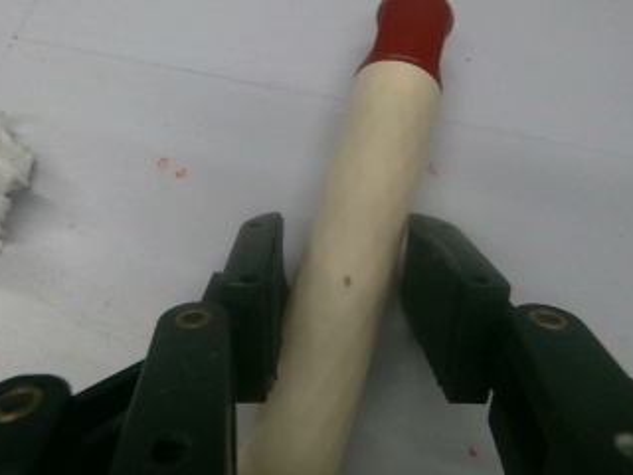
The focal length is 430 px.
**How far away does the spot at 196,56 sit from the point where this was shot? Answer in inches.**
5.3 inches

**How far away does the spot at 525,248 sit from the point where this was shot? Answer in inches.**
4.5 inches

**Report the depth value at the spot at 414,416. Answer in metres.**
0.101 metres

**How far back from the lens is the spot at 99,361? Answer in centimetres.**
10.3 centimetres

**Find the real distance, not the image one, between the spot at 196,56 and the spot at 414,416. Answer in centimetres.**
12.0 centimetres

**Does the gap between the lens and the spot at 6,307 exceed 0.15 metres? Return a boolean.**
false

